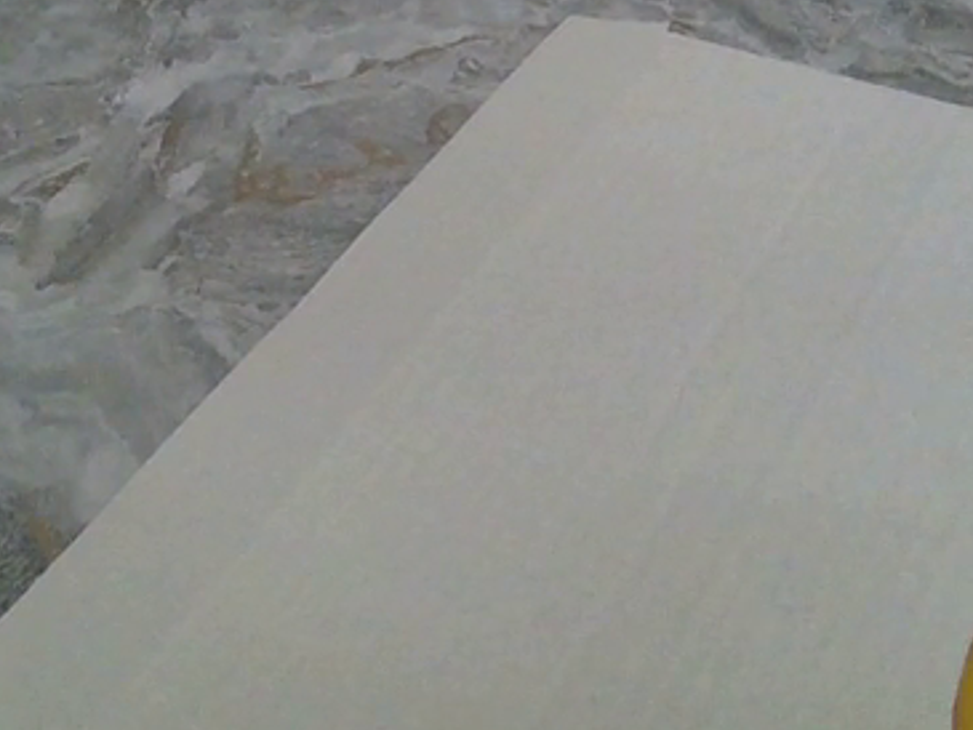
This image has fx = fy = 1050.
[INFO] the cardboard @ <547, 598> left/right from fingers: 2.0 centimeters right
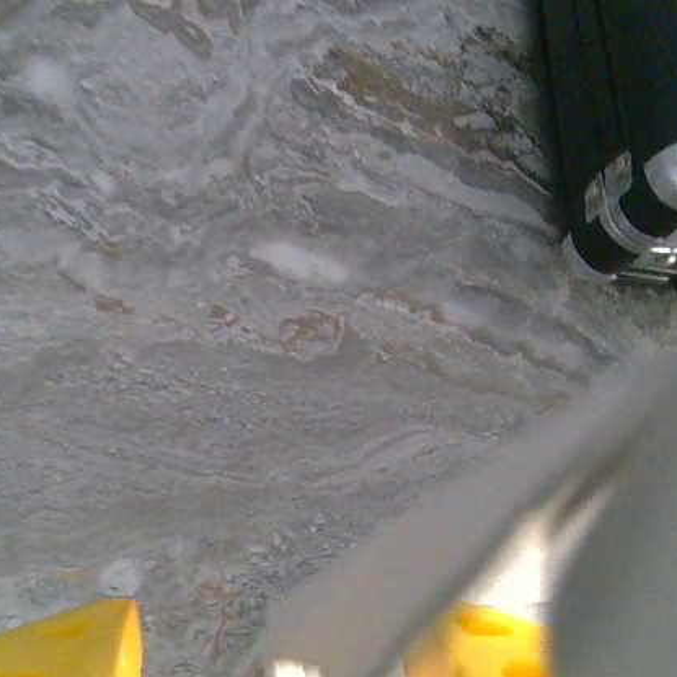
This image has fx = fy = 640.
[INFO] the black case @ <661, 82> left/right from fingers: 11.2 centimeters right
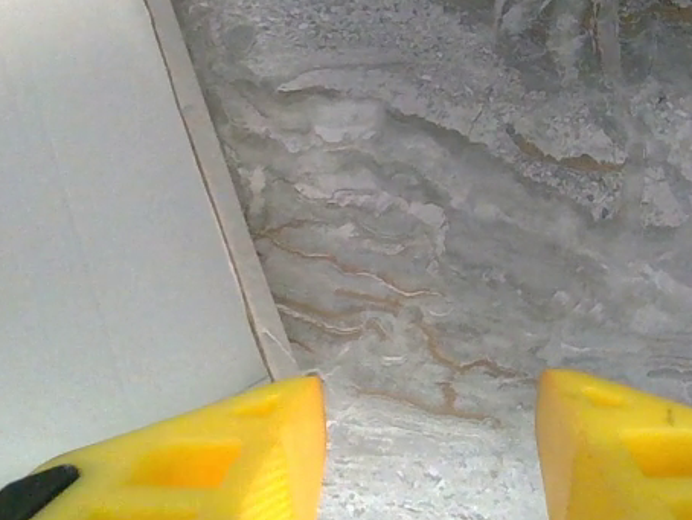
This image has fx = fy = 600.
[INFO] the cardboard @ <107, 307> left/right from fingers: 11.1 centimeters left
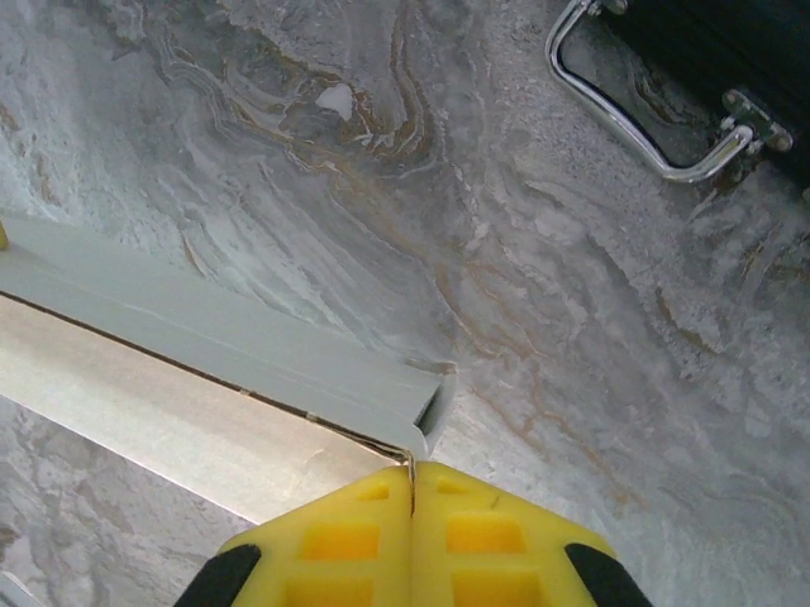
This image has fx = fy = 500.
[INFO] the black case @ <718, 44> left/right from fingers: 13.0 centimeters right
